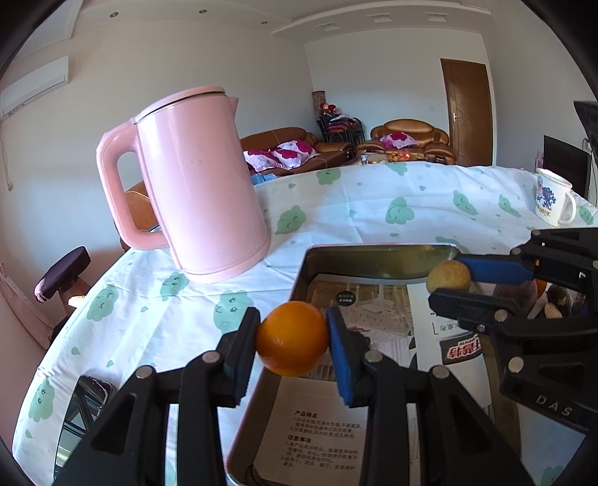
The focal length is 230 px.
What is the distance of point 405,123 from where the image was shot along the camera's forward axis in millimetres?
2943

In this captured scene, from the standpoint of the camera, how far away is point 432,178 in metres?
0.35

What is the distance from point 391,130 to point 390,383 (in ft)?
13.16

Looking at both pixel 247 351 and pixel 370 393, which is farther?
pixel 247 351

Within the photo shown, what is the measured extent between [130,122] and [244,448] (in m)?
0.31

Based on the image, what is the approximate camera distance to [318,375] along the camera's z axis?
148 mm

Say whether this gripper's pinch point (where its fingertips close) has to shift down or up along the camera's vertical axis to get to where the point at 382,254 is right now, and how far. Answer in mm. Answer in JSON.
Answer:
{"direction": "up", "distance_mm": 36}

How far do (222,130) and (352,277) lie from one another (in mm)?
212

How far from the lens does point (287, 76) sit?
122.21 inches

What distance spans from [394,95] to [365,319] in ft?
14.44

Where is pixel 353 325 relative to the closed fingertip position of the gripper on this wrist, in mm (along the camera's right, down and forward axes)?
(51, 24, 52)

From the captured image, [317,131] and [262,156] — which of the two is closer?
[262,156]

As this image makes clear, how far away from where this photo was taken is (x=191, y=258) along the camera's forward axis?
0.861 feet

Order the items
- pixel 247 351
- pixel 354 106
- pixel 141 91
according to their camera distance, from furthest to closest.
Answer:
pixel 354 106 > pixel 141 91 > pixel 247 351

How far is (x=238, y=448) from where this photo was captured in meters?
0.08

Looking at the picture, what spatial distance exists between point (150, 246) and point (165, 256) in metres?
0.08

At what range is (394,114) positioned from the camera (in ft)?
10.57

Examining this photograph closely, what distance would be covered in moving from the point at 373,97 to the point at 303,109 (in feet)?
4.42

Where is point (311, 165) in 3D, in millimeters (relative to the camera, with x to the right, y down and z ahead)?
(216, -1042, 2502)

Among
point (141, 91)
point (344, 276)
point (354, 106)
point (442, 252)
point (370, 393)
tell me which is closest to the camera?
point (370, 393)

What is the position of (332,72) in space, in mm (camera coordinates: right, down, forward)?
(773, -3543, 3317)

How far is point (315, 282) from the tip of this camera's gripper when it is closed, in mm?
99

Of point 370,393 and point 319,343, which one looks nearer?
point 370,393

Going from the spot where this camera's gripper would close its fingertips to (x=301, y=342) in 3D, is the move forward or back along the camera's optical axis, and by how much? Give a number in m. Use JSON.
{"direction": "back", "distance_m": 0.036}

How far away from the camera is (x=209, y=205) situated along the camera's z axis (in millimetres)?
239

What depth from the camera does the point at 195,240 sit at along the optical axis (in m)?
0.25

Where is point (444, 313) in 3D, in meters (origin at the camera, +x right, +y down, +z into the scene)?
(0.085, 0.032, 0.105)
